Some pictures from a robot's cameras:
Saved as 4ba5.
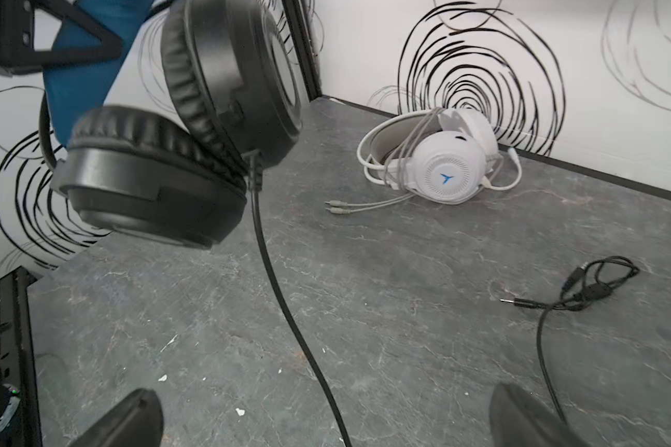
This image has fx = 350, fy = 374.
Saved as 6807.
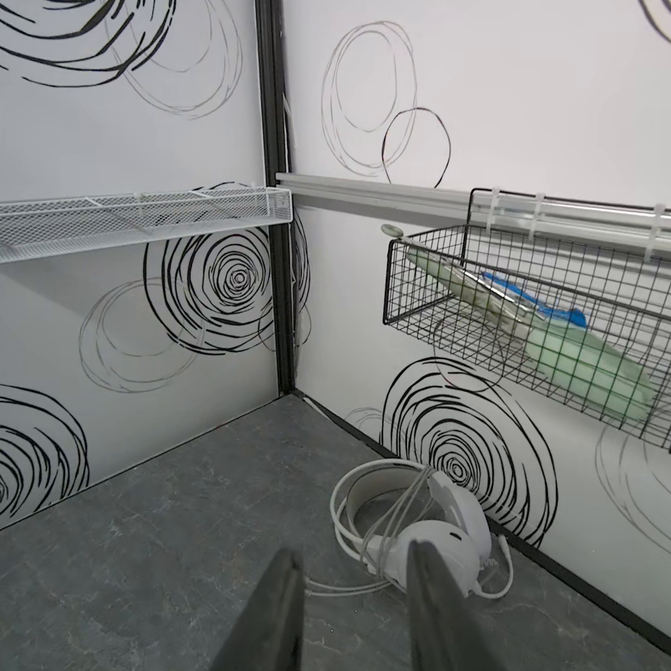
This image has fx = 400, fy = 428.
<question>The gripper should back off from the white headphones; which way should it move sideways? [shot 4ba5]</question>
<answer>left</answer>
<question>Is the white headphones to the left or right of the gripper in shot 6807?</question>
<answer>right</answer>
